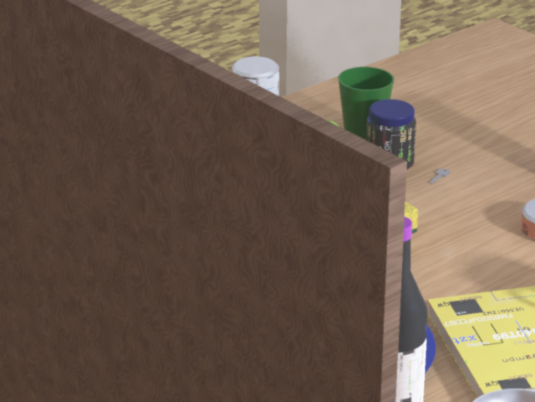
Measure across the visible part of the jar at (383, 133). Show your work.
True size ≈ 7.3 cm
Endpoints: (366, 132), (414, 135)
Size in pixels = √((414 - 366)² + (135 - 132)²) = 48 px
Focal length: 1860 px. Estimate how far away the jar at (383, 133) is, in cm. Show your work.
Distance from the camera = focal length × true size / size in pixels = 1860 × 7.3 / 48 = 282.9 cm
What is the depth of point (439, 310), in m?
2.460
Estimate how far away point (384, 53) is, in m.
4.417
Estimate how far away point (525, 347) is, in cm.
238.4
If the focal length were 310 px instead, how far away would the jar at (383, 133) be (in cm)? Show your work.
Distance from the camera = focal length × true size / size in pixels = 310 × 7.3 / 48 = 47.1 cm
